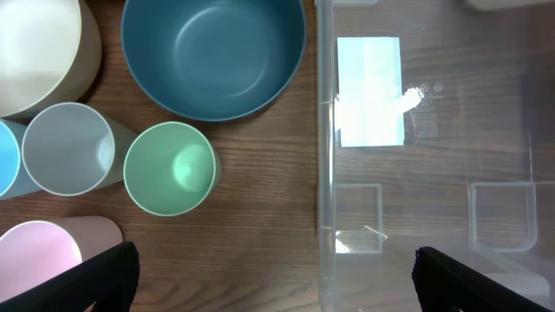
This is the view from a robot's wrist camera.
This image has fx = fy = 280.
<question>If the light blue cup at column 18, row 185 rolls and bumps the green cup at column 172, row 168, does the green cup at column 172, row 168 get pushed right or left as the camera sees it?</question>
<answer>right</answer>
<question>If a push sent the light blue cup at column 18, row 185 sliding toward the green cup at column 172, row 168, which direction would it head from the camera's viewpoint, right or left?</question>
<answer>right</answer>
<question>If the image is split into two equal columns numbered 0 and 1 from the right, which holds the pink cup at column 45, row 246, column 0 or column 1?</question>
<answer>column 1</answer>
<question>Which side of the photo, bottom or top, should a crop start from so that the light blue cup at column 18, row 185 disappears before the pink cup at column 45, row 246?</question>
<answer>top</answer>
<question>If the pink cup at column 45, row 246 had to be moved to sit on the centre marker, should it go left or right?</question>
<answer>right</answer>
